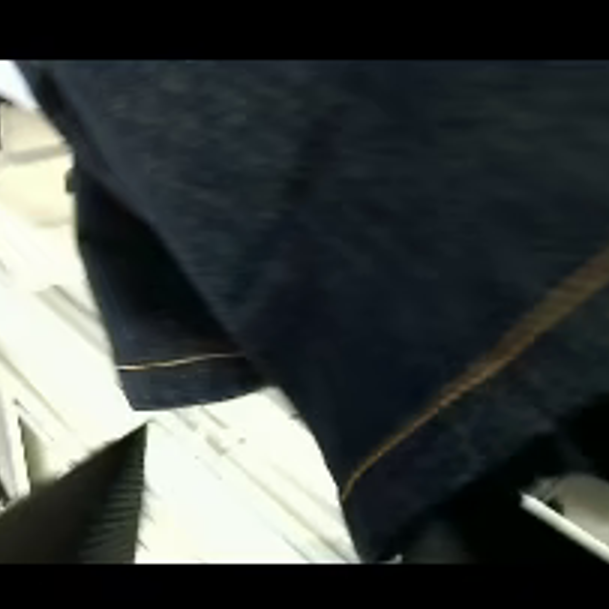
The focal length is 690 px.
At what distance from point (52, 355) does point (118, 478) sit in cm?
28.4

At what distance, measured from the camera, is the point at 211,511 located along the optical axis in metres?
0.311

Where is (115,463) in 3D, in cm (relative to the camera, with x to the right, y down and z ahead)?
(-3.8, 3.2, 13.5)

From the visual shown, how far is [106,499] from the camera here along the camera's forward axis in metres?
0.118

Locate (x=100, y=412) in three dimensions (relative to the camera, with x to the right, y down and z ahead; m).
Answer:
(-0.111, 0.058, 0.363)

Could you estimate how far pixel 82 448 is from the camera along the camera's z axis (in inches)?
15.35

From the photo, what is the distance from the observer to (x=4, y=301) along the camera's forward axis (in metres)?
0.414

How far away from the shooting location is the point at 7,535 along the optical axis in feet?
0.333

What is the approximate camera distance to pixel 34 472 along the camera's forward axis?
465mm

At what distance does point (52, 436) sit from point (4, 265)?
110 mm

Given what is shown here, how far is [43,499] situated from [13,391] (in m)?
0.357

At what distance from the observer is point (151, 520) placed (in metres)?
0.354

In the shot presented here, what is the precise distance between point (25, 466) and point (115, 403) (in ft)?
0.561

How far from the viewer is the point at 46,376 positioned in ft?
1.310

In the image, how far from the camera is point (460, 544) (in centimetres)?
11.5

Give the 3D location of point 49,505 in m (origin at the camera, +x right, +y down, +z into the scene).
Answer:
(-0.044, 0.034, 0.113)

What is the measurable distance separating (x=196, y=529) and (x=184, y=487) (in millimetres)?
22
